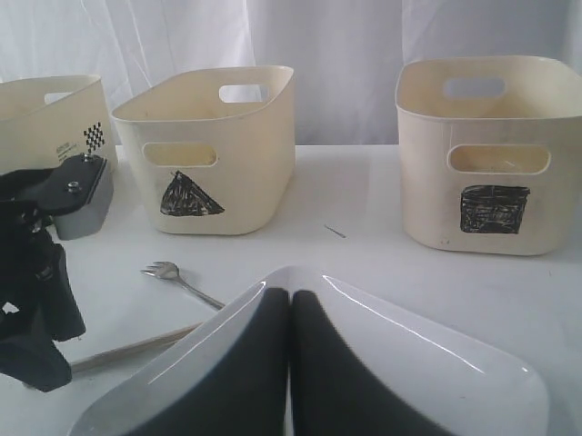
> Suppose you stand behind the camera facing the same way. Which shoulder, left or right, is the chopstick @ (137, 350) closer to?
left
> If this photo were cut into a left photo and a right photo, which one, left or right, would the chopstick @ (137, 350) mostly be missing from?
right
